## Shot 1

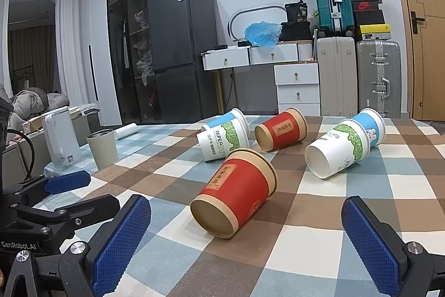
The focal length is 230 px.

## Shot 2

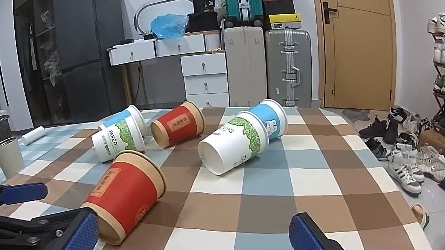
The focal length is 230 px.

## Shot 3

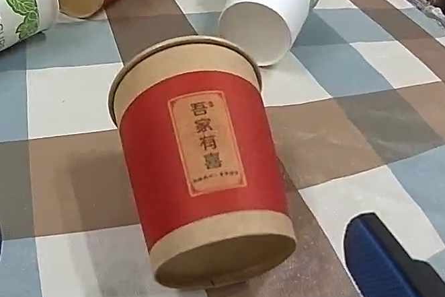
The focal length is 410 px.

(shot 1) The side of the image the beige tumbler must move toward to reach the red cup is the right.
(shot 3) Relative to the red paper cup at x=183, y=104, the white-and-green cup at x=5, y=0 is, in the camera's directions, 11.3cm to the left, 6.5cm up and 9.4cm forward.
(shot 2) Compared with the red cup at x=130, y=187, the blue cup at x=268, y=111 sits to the right in the photo.
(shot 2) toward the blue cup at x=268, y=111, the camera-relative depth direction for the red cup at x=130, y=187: farther
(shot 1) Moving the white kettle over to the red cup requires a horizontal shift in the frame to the right.
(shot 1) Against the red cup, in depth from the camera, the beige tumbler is farther.
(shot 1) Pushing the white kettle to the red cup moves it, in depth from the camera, closer
